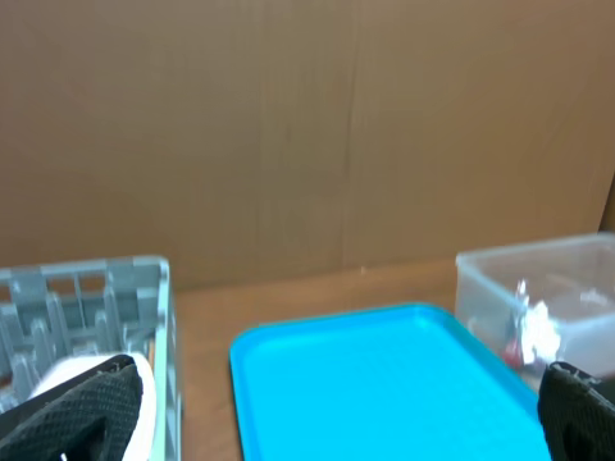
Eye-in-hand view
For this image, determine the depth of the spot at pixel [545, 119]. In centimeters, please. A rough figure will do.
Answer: It's about 76 centimeters away.
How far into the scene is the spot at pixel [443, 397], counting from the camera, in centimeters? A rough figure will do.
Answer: Estimated at 43 centimeters.
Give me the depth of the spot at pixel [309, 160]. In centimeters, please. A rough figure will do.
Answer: Around 64 centimeters.
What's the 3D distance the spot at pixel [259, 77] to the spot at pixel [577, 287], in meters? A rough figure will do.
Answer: Estimated: 0.60 meters.
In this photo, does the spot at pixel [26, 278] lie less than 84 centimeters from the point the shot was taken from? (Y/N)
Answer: Y.
